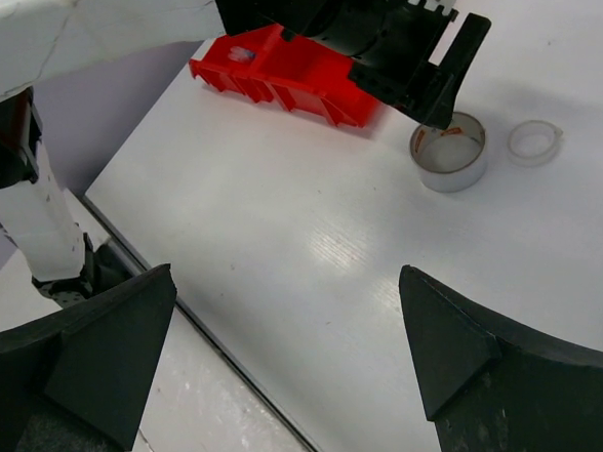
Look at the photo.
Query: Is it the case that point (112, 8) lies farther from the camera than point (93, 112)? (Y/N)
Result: N
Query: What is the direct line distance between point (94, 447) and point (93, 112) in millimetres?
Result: approximately 790mm
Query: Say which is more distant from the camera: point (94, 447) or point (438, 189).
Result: point (438, 189)
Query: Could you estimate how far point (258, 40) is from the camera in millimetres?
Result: approximately 712mm
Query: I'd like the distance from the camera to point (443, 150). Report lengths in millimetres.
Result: approximately 498mm
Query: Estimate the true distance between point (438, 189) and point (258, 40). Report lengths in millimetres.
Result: approximately 441mm
